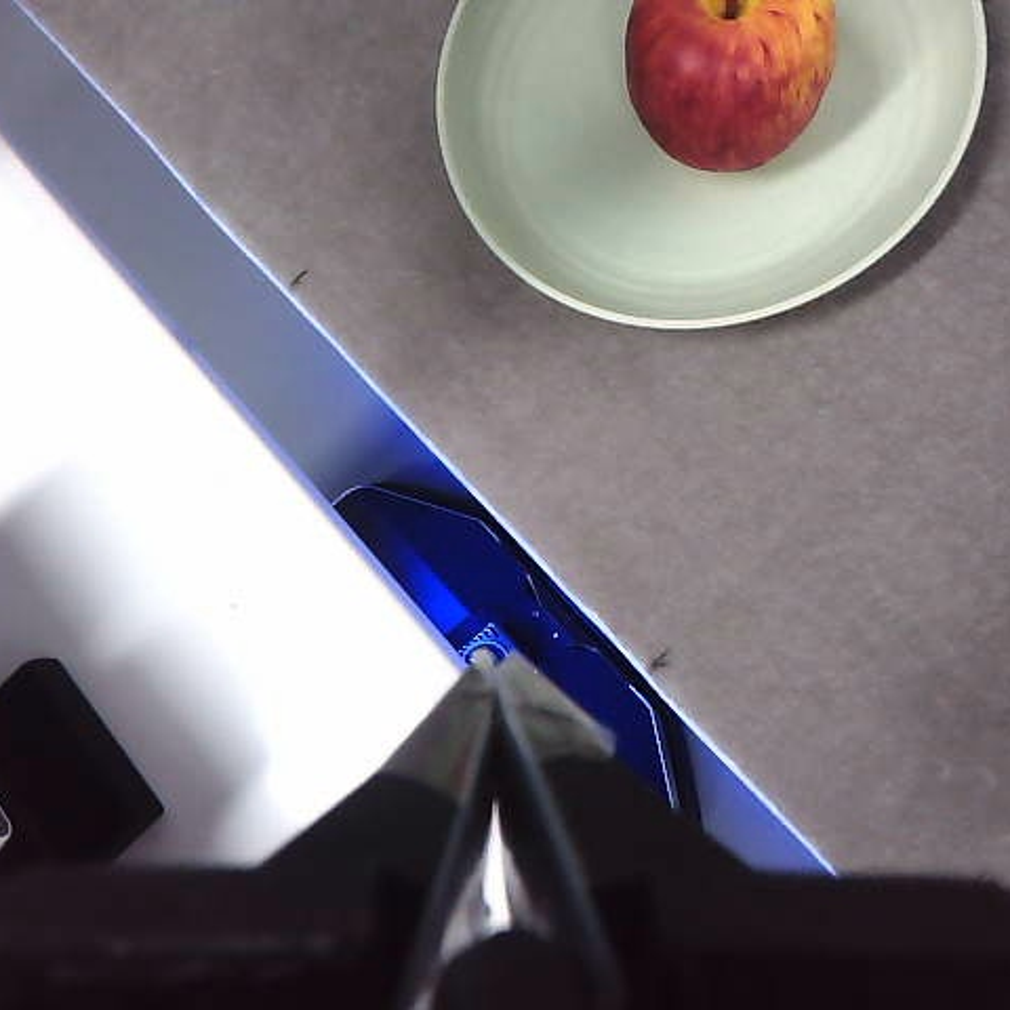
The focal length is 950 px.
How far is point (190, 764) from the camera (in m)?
0.39
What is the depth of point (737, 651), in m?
0.35
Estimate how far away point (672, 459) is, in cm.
36.5
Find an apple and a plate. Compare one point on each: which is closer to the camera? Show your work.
Apple: pixel (733, 78), depth ≈ 30.7 cm
Plate: pixel (651, 211), depth ≈ 38.0 cm
Depths: 30.7 < 38.0
Closer to the camera: apple
